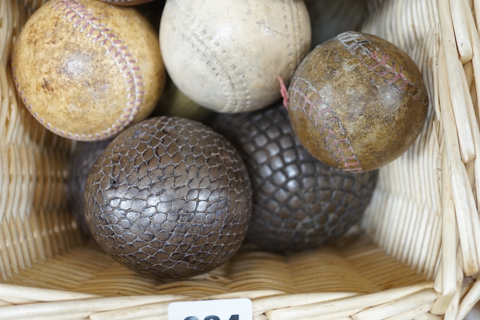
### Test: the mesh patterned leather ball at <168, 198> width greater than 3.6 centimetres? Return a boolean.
true

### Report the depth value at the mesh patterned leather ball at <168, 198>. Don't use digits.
twenty-three centimetres

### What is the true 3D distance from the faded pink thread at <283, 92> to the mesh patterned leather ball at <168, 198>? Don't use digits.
eight centimetres

